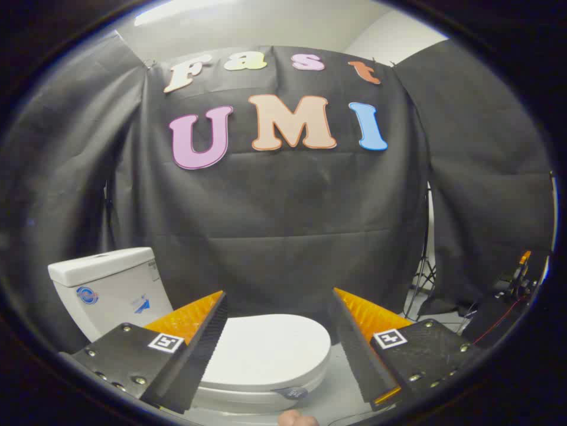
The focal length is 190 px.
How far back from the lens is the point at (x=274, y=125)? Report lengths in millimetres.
That's 791 mm.
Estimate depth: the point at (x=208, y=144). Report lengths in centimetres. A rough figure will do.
80 cm.
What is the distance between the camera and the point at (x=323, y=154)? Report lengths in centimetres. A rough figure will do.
Around 80 cm.
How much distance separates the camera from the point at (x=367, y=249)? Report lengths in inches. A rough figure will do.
Roughly 31 in from the viewpoint.
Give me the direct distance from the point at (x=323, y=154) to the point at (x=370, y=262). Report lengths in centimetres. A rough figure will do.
The distance is about 59 cm.
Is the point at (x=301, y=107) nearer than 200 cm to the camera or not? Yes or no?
yes
